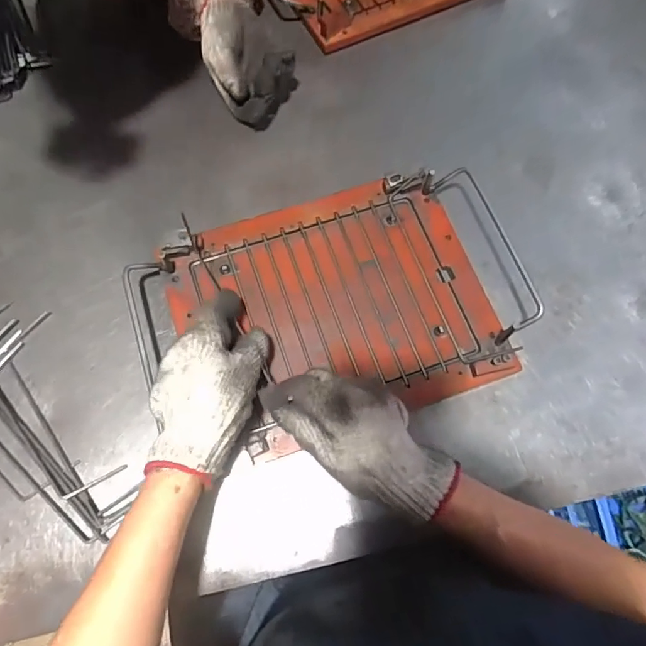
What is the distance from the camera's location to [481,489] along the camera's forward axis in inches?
14.47

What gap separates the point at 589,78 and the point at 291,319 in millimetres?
492

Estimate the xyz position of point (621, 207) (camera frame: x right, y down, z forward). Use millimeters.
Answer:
(331, -128, 536)

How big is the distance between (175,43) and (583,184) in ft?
1.722

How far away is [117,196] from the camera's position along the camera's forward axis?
21.36 inches

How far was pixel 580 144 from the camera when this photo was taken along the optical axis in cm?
56.5

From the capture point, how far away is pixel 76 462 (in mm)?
441

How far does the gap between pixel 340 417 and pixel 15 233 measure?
1.379ft

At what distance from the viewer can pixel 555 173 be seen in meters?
0.556

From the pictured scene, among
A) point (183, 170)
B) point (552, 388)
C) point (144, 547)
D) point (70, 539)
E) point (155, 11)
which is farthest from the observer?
point (155, 11)

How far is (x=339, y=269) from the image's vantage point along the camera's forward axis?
49.6 centimetres

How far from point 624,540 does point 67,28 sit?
4.507ft

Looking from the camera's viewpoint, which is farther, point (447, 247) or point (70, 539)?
point (447, 247)

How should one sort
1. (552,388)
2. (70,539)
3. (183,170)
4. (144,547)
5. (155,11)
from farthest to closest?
(155,11), (183,170), (552,388), (70,539), (144,547)

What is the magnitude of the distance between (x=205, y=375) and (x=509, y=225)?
14.67 inches

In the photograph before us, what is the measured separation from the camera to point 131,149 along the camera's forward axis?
565mm

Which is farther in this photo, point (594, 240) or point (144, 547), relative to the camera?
point (594, 240)

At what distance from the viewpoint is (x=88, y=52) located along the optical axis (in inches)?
23.83

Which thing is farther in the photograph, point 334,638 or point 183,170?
point 183,170

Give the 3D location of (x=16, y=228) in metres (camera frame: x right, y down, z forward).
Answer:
(-0.330, -0.102, 0.522)

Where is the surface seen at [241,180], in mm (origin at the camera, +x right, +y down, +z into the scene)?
(-92, -161, 549)

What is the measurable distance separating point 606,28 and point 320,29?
1.284 feet

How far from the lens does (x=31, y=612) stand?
40.4 centimetres
